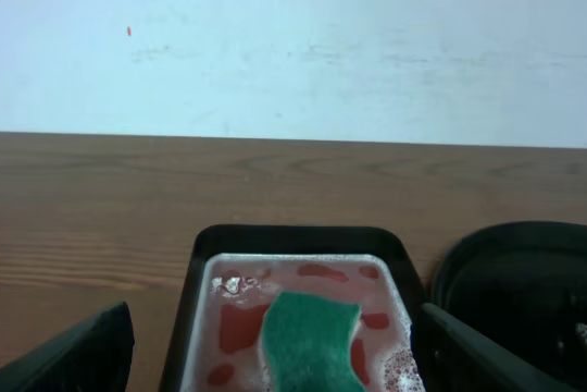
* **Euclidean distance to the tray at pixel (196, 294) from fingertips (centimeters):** 21.3
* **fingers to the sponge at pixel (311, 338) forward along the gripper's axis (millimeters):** 104
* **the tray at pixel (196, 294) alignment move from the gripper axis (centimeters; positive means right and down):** [-6.4, 13.0]
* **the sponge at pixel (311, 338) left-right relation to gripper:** right
